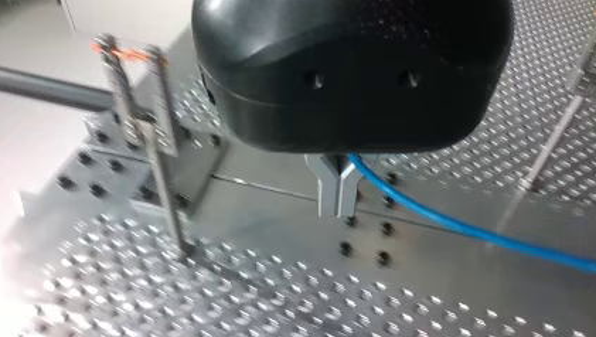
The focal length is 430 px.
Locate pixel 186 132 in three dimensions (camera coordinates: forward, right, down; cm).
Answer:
(41.9, -10.8, -3.5)

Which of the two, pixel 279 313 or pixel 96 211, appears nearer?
pixel 279 313

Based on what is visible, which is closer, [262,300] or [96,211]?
[262,300]

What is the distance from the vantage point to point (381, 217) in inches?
14.39

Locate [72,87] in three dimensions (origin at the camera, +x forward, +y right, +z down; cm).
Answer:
(50.9, -26.2, -9.5)

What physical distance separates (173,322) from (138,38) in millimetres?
1759

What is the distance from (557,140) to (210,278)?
0.308 metres

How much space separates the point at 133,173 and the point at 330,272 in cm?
19.5

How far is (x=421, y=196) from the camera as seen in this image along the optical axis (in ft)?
1.268

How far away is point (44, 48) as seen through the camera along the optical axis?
1.787 metres

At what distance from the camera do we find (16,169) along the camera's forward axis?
133.0cm

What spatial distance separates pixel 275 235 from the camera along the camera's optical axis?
0.344 meters

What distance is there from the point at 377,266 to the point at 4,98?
5.517 feet

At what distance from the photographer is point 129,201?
36.0cm

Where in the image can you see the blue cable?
(457, 228)

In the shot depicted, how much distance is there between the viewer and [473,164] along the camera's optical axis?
16.63 inches

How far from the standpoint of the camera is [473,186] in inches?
15.73

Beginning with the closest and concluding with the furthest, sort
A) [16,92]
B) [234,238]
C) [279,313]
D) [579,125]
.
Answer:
[279,313]
[234,238]
[579,125]
[16,92]
